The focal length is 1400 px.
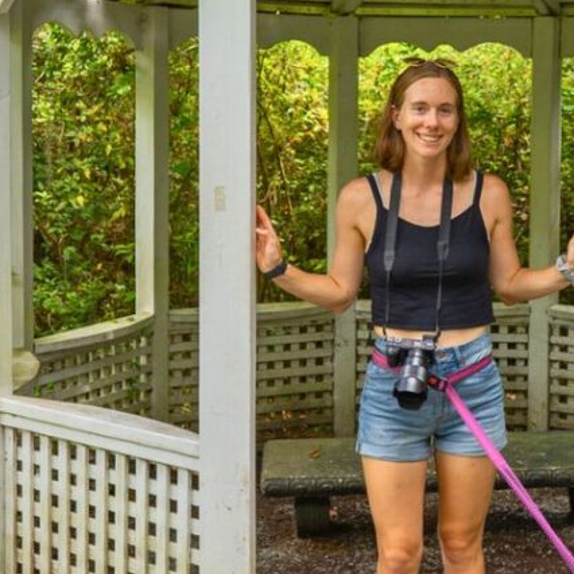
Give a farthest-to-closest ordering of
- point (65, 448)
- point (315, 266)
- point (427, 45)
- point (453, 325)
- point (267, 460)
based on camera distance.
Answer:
point (315, 266)
point (427, 45)
point (267, 460)
point (65, 448)
point (453, 325)

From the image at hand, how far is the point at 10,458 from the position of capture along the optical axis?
579 centimetres

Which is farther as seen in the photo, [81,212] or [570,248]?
[81,212]

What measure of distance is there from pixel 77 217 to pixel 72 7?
2820 mm

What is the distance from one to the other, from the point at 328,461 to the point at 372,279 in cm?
243

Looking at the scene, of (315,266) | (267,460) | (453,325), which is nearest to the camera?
(453,325)

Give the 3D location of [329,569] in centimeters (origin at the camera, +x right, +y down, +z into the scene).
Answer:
(20, 138, 675)

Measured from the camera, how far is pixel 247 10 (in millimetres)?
4750

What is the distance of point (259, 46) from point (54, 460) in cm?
397

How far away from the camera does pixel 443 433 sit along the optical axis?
15.0 feet

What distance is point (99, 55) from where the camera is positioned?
32.5ft

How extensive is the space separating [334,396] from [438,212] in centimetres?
429

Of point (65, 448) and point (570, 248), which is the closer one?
point (570, 248)

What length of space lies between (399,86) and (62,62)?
5680 mm

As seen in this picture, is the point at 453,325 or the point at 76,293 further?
the point at 76,293

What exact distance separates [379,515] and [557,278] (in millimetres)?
978

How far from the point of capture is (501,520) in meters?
7.48

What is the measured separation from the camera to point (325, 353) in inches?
349

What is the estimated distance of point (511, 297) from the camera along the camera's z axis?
15.3ft

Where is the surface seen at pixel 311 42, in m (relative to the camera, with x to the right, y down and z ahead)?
(0.16, -1.43, 8.49)

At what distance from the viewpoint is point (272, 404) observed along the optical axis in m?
8.65

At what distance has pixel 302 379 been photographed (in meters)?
8.80

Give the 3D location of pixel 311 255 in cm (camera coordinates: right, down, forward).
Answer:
(18, -22, 1006)
